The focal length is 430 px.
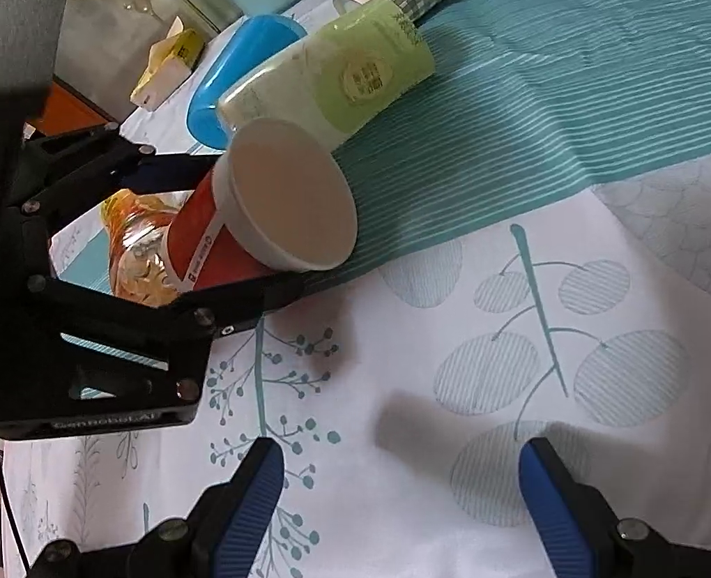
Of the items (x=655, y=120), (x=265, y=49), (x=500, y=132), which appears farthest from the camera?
(x=265, y=49)

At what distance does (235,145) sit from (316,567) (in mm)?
161

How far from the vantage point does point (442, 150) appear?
0.190m

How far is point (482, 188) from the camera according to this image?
168 mm

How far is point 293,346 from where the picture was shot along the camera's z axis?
18.8 cm

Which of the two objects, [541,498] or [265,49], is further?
[265,49]

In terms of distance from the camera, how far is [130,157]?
0.546 ft

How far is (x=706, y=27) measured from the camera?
0.134 metres

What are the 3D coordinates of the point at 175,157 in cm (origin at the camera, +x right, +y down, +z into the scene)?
(-8.4, -6.2, 18.0)

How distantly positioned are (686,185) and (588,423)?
0.312 feet

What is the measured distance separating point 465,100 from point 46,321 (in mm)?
204

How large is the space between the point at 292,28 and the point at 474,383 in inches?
11.39

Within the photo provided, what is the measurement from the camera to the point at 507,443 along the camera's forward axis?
0.120 m

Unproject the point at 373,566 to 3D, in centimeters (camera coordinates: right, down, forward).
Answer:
(0.4, 9.5, 12.4)

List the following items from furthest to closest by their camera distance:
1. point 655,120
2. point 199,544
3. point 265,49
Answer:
point 265,49, point 655,120, point 199,544

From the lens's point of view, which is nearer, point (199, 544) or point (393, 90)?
point (199, 544)

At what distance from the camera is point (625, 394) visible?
0.345 feet

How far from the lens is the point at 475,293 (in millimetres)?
149

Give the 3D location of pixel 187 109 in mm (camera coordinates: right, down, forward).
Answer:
(-208, -220, 461)

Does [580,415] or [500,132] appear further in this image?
[500,132]

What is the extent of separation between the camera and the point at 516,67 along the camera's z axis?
0.190m

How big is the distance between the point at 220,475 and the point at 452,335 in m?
0.127

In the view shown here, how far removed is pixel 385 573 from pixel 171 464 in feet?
0.461
